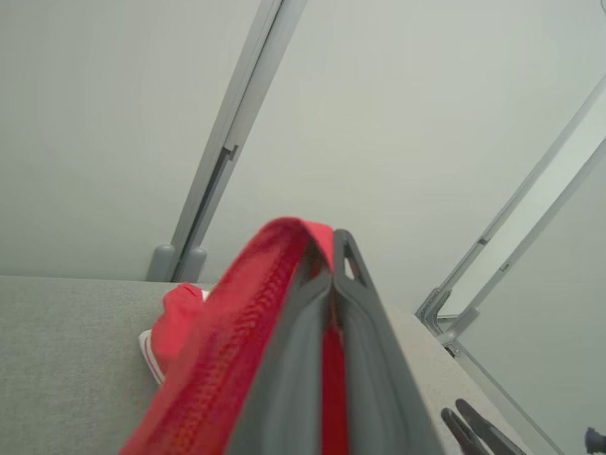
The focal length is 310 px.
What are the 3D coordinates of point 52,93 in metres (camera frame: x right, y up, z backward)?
(-0.366, 0.196, -0.478)

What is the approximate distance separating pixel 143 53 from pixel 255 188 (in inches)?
11.95

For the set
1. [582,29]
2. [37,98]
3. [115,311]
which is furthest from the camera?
[582,29]

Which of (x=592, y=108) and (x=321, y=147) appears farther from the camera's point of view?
(x=592, y=108)

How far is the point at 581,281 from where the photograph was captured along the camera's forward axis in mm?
910

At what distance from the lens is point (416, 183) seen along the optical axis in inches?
33.38

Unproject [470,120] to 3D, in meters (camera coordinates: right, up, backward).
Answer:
(0.451, 0.289, -0.787)

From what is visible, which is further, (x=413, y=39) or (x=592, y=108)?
(x=592, y=108)

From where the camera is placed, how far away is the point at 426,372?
0.483 m

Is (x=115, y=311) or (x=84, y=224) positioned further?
(x=84, y=224)

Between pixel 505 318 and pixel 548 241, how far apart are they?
1.058ft

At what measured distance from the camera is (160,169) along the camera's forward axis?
23.44 inches

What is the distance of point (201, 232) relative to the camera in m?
0.699

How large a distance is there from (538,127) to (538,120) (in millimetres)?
28

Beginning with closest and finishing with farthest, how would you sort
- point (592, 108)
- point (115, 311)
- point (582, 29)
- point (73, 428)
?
point (73, 428)
point (115, 311)
point (582, 29)
point (592, 108)

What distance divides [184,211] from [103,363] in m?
0.393

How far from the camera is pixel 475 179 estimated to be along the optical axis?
92.9cm

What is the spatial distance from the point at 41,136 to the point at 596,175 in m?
1.463

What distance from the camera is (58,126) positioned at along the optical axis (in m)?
0.504

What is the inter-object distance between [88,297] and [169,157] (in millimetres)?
302

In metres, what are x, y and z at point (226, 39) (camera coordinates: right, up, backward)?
(-0.125, 0.306, -0.511)

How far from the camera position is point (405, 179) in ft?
2.707

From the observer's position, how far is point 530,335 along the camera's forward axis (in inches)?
39.21
